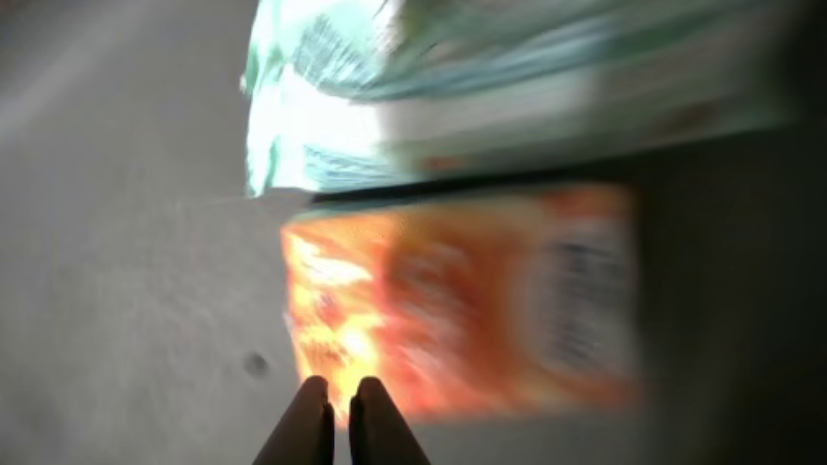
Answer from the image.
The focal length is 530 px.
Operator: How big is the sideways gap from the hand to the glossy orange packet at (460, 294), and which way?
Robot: Should be 2.7 cm right.
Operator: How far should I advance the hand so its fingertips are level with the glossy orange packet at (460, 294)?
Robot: The glossy orange packet at (460, 294): 2.5 cm.
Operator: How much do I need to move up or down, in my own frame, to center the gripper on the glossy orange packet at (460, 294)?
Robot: 0.7 cm up in the tool frame.
